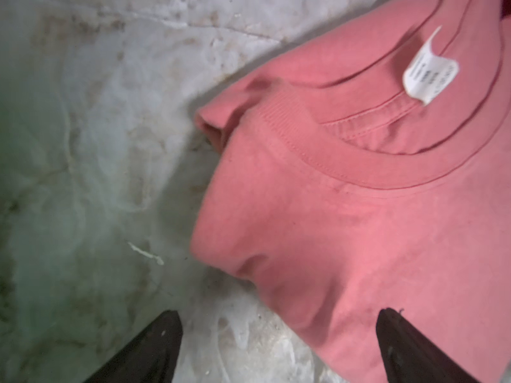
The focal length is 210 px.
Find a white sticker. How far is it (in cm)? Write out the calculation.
Pixel: (432, 71)
Opposite edges: (416, 54), (450, 82)
Apparent size = sqrt((450 - 416)**2 + (82 - 54)**2) = 44 px
Real size ~ 2.3 cm
Distance from the camera = focal length * real size / apparent size = 210 * 2.3 / 44 = 11.0 cm
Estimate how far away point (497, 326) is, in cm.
16.1
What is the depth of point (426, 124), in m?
0.13
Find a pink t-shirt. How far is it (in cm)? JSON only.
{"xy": [377, 201], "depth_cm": 12.0}
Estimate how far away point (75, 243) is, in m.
0.09
